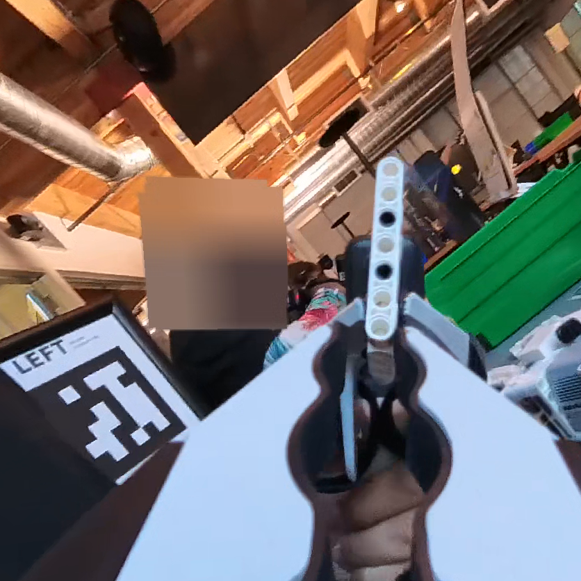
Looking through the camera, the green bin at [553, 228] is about 23.2 inches away.
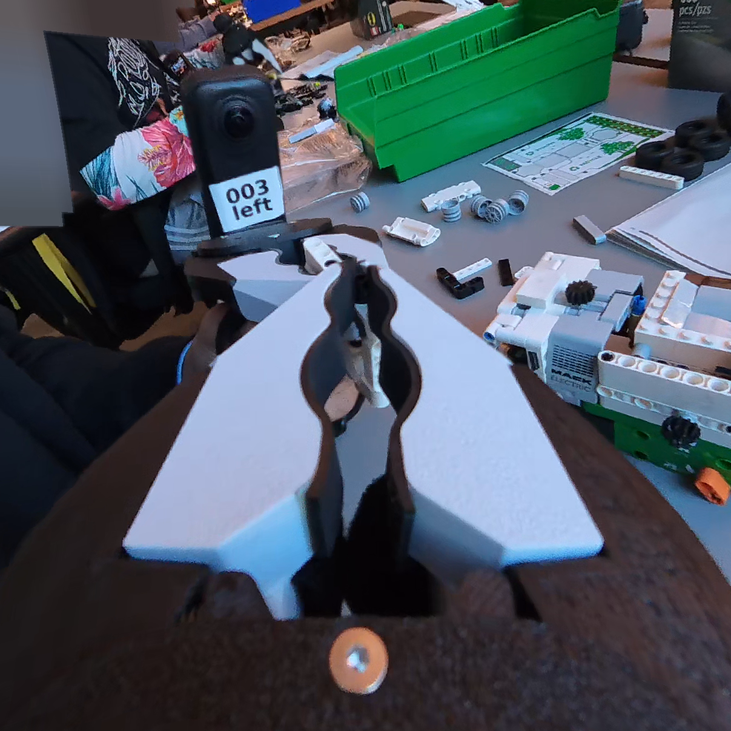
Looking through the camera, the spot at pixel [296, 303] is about 4.5 inches away.
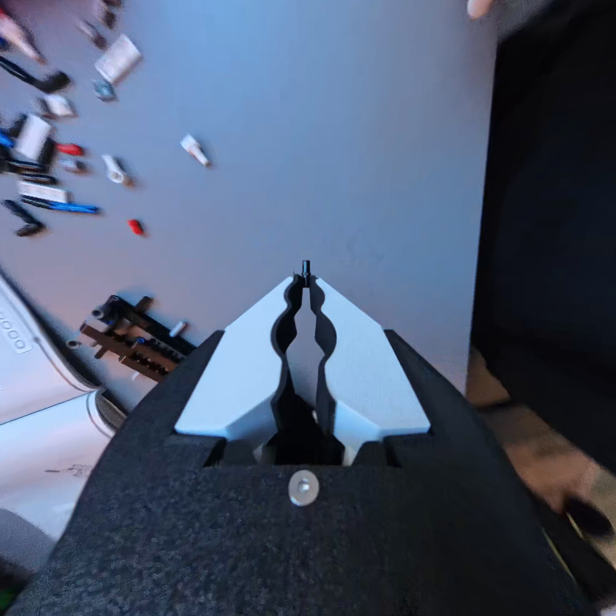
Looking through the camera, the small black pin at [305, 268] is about 5.8 inches away.
